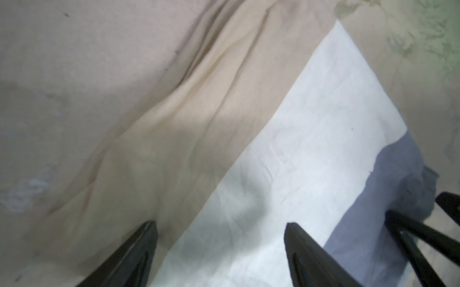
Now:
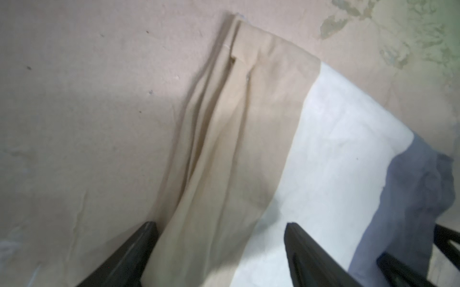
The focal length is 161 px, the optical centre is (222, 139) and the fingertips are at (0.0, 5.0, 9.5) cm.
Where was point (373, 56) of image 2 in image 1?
[381, 42]
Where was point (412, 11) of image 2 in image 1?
[417, 4]
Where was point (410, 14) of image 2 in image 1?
[415, 6]
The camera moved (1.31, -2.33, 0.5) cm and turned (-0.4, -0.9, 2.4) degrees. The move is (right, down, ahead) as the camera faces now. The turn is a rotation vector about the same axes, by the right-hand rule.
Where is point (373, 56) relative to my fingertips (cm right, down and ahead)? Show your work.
Same point in image 1: (381, 42)
Lens distortion: small
Corrected for the turn = (381, 42) rotated by (0.4, 0.9, -2.4) degrees = (382, 32)
Shift in y = 32 - 56 = -24 px
Pixels from centre = 32 - 139 = -107 px
Depth = (focal length * move down - pixels from centre * move ahead) / shift = (161 * (-2.33) - (-107) * 0.5) / (-24) = (-375.13 - (-53.5)) / (-24) = -321.63 / (-24) = 13.4 cm
Right of the camera: about 12.6 cm
Down from the camera: about -6.5 cm
From the fingertips = (right, down, depth) - fingertips = (12.6, -6.5, 13.4) - (0.0, 5.0, 9.5) = (12.6, -11.5, 3.9) cm
If I closed now, would that point be between the fingertips? no
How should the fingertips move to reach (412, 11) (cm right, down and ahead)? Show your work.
Same point in image 1: (417, 4)
Lens distortion: small
Corrected for the turn = (417, 4) rotated by (0.4, 0.9, -2.4) degrees = (419, -9)
Shift in y = -9 - 11 = -20 px
Pixels from centre = -9 - 139 = -148 px
Depth = (focal length * move down - pixels from centre * move ahead) / shift = (161 * (-2.33) - (-148) * 0.5) / (-20) = (-375.13 - (-74)) / (-20) = -301.13 / (-20) = 15.1 cm
Right of the camera: about 17.8 cm
Down from the camera: about -11.2 cm
From the fingertips = (right, down, depth) - fingertips = (17.8, -11.2, 15.1) - (0.0, 5.0, 9.5) = (17.8, -16.2, 5.6) cm
If I closed now, would that point be between the fingertips? no
